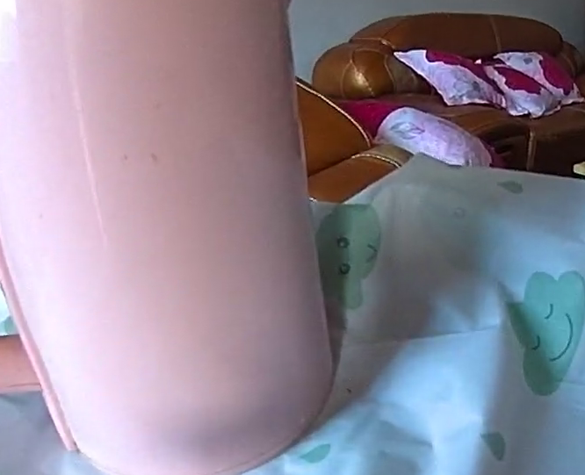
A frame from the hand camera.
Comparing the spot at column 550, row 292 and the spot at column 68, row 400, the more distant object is the spot at column 550, row 292.
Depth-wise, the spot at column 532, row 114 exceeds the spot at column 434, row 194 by 2074 mm.
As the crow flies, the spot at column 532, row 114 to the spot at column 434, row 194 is 2394 mm.
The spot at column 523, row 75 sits 2570 mm from the camera.
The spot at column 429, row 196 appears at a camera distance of 276 mm.
